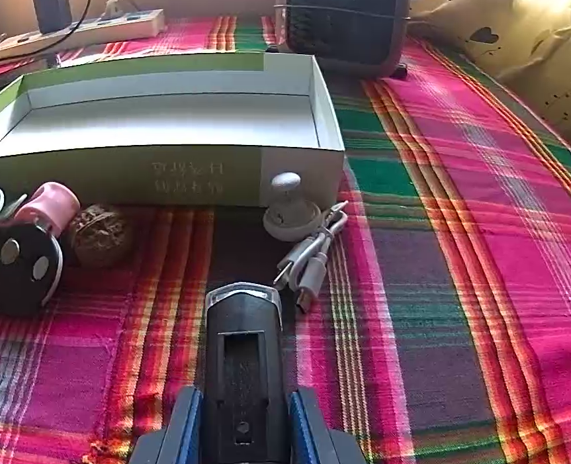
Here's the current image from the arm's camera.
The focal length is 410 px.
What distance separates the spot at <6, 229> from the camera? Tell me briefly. Around 15 cm.
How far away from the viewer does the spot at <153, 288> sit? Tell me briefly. The camera is 16 cm from the spot at <153, 288>.
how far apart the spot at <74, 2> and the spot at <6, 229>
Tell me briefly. My estimate is 60 cm.
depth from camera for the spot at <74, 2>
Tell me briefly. 55 cm or so.
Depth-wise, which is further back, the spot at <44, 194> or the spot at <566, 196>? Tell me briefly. the spot at <566, 196>
